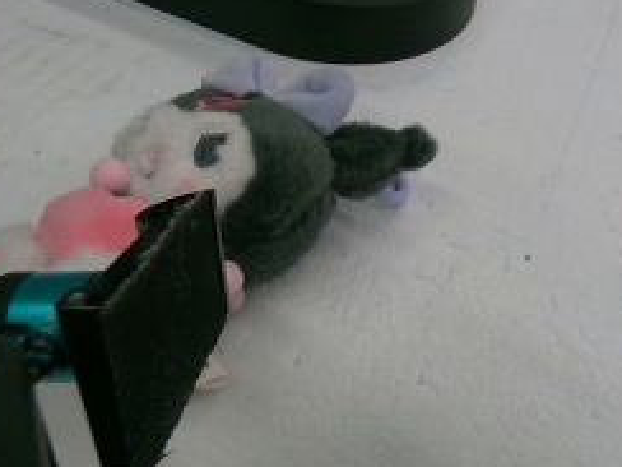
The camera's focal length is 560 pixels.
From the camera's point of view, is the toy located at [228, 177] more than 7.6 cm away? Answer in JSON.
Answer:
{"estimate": true}
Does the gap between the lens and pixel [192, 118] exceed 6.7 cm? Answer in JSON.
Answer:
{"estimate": true}
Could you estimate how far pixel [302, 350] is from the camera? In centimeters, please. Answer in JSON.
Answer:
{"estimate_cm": 17.0}
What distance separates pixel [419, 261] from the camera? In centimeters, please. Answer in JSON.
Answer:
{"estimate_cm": 19.1}
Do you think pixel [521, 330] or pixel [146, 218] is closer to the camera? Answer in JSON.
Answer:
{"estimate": "pixel [146, 218]"}
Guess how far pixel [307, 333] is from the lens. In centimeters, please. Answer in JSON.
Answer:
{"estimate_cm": 17.4}
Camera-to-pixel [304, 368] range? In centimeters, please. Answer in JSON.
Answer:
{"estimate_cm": 16.6}
